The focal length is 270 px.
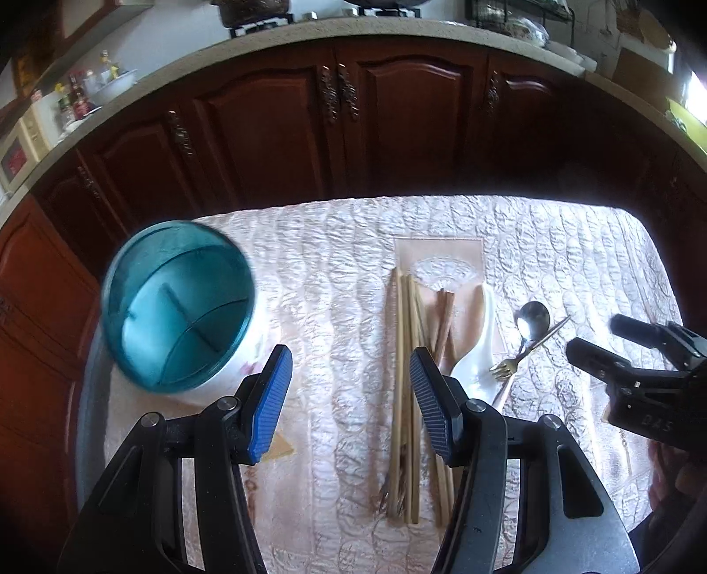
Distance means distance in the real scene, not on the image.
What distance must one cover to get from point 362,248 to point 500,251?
0.523 ft

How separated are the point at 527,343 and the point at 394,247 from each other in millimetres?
177

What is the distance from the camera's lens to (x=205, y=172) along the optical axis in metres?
0.641

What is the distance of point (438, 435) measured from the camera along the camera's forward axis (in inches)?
2.91

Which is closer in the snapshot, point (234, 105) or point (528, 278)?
point (528, 278)

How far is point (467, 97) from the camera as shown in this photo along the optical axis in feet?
1.800

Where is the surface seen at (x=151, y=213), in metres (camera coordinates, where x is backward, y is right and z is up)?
(-0.694, -0.647, 0.249)

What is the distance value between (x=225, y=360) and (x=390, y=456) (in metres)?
0.151

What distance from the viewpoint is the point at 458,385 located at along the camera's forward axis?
0.088 m

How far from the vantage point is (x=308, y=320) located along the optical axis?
27.1 cm

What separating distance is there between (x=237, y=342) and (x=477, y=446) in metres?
0.130

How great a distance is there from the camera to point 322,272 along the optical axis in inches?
11.41

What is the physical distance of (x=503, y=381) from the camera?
0.216 m

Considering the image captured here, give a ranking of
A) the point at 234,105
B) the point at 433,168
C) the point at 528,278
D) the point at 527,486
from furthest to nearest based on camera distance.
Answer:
the point at 433,168
the point at 234,105
the point at 528,278
the point at 527,486

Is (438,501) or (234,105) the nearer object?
(438,501)

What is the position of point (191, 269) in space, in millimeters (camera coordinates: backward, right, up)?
(-193, -127, 16)

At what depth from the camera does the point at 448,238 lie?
11.09 inches

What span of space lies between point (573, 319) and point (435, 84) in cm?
62.5

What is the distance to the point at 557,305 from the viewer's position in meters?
0.254

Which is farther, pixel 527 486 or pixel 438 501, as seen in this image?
pixel 438 501

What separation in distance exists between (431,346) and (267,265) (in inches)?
7.53

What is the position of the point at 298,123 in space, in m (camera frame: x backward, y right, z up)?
(-0.587, -0.128, 0.416)

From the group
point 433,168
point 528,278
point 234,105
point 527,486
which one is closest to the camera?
point 527,486
